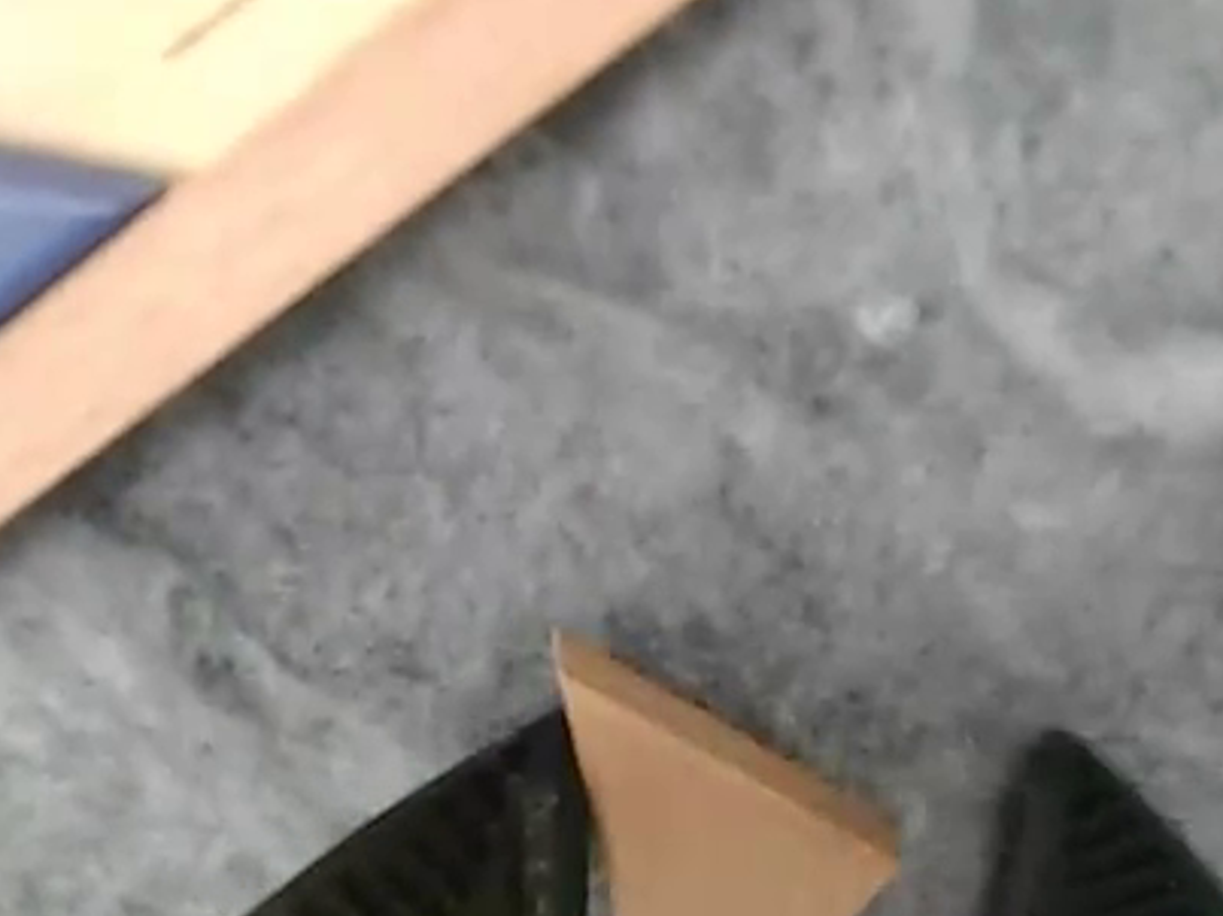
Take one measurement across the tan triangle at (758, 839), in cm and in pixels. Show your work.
True size ≈ 2.5 cm
Opposite edges: (604, 875), (885, 811)
Apparent size = √((885 − 604)² + (875 − 811)²) = 288 px
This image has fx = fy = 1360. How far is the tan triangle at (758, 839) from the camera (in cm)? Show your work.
Depth = focal length × true size ÷ apparent size = 1360 × 2.5 ÷ 288 = 11.8 cm
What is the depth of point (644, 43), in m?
0.09
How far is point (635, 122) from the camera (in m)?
0.10
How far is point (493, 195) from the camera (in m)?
0.10
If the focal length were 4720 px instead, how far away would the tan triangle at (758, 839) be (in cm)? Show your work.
Depth = focal length × true size ÷ apparent size = 4720 × 2.5 ÷ 288 = 41.0 cm
